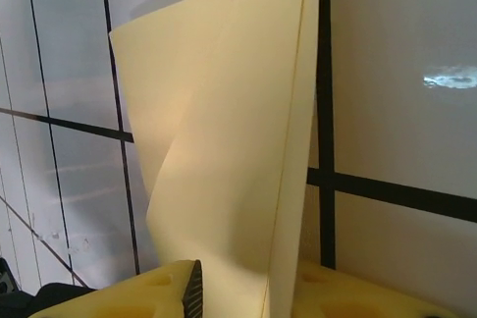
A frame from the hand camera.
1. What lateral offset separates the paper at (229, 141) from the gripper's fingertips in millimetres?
left 2 mm
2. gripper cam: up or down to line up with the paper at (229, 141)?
up
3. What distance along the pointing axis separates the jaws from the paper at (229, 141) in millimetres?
13 mm
